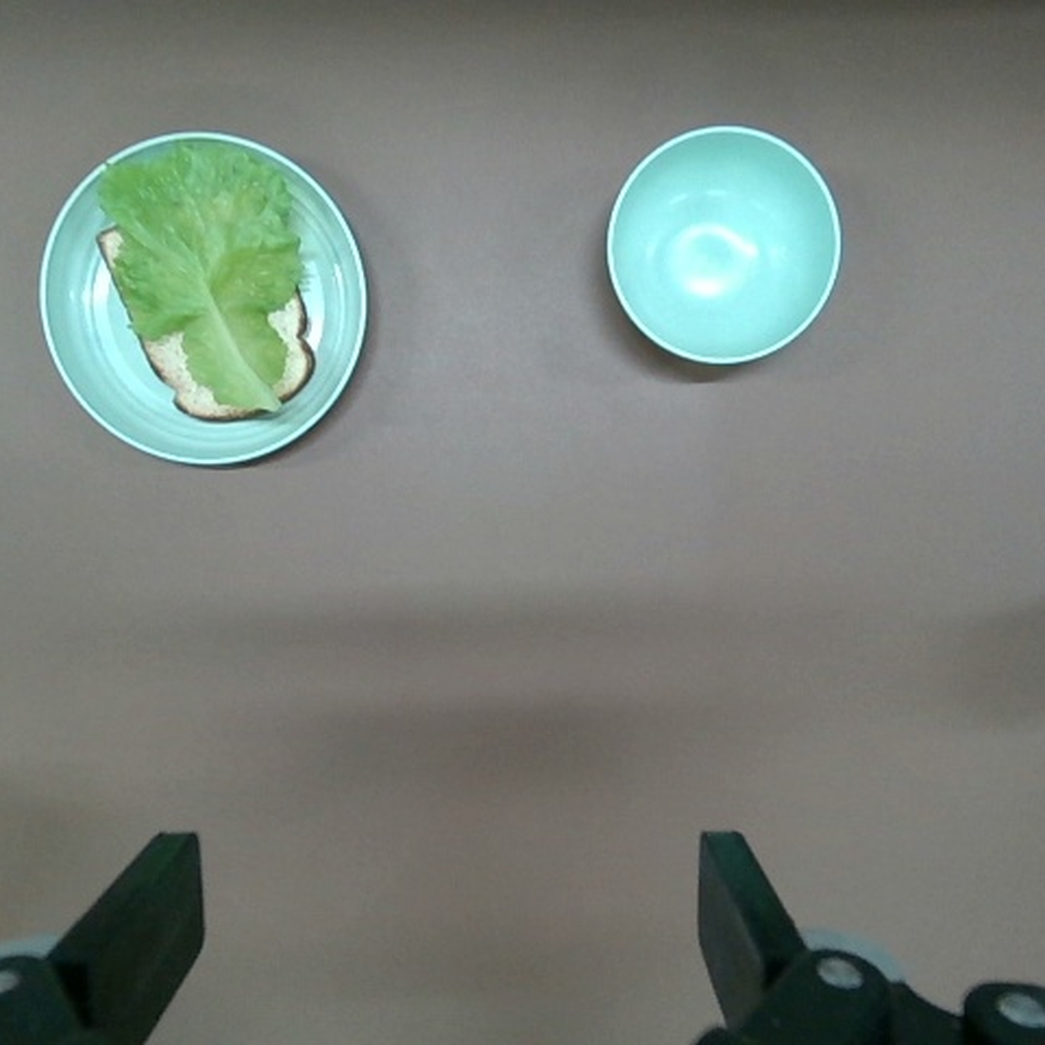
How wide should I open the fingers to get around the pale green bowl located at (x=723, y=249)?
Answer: Approximately 13.4 centimeters
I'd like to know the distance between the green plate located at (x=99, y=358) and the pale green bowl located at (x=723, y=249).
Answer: Approximately 39.9 centimeters
